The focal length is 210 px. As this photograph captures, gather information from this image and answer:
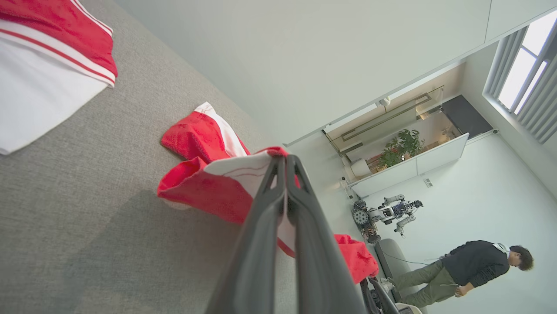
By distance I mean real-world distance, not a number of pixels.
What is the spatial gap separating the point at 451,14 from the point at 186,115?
91.0 cm

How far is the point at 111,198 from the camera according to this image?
18.2 cm

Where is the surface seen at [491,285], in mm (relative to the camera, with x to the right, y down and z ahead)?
(2489, 1576, 2312)

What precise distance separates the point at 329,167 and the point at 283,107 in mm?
2294

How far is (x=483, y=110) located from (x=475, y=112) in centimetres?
17.0

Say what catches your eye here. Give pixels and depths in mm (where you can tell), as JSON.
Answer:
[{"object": "person", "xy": [465, 270], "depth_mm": 2070}, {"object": "garment", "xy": [209, 187]}]

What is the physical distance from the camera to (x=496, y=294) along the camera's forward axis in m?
2.266

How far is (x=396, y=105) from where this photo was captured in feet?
11.513

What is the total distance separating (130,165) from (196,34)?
0.569 meters

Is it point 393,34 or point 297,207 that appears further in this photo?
point 393,34

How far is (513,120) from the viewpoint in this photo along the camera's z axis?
260.5cm

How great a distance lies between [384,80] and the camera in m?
0.867

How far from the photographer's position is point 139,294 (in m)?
0.177

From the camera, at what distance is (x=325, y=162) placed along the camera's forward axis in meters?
2.999

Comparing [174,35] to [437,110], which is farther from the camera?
[437,110]

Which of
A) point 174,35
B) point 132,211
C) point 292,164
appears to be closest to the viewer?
point 292,164

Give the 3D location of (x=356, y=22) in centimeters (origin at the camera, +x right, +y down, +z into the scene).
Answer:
(24.8, -41.2, 67.0)

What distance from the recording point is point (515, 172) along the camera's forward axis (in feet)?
8.962
